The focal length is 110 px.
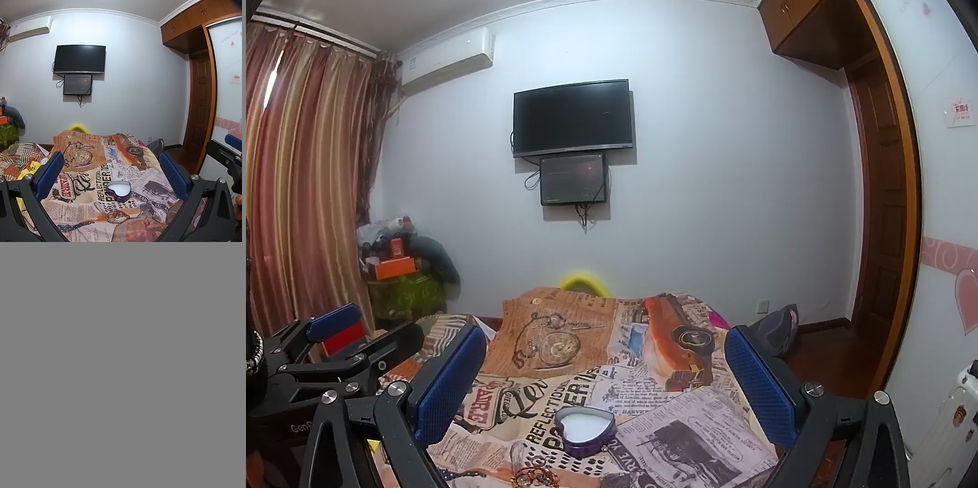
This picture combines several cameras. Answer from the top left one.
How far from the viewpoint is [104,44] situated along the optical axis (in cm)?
144.4

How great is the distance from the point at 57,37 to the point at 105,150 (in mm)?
1773

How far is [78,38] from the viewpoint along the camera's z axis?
1.309 metres

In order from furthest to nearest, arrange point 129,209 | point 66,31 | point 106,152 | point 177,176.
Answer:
point 66,31
point 106,152
point 129,209
point 177,176

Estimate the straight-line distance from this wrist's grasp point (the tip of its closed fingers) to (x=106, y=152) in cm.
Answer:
70.5

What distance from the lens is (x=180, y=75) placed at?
193.4 cm

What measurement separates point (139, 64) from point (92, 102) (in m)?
0.959

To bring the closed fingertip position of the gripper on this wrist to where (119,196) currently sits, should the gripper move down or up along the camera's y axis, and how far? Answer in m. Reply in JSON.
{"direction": "down", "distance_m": 0.234}

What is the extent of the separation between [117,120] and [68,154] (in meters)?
1.111

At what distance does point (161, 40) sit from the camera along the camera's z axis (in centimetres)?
167.9

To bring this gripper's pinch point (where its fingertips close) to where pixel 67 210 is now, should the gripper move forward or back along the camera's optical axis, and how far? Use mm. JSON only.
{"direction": "forward", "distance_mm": 129}

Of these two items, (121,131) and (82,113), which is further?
(121,131)

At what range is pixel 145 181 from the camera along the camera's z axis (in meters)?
0.474

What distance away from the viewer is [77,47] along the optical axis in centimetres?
128.1

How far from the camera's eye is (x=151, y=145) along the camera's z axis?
176.5 centimetres

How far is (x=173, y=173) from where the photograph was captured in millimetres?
84

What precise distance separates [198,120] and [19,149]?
270.5 centimetres

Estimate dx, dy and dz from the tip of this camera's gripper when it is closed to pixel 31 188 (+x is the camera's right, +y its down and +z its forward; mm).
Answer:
(-48, 13, -81)

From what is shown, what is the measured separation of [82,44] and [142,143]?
1.512 metres

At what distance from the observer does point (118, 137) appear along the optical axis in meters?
1.070

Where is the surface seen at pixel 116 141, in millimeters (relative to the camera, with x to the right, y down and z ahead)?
(-39, 185, 1032)

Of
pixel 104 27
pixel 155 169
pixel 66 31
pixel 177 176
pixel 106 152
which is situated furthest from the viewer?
pixel 104 27

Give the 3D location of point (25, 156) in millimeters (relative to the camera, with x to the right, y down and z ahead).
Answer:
(-876, 337, 746)

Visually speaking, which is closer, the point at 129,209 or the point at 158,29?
the point at 129,209

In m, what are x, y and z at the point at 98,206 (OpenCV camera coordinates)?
(-0.067, 0.286, 0.301)

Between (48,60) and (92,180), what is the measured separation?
169.2 cm

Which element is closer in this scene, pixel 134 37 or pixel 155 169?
pixel 155 169
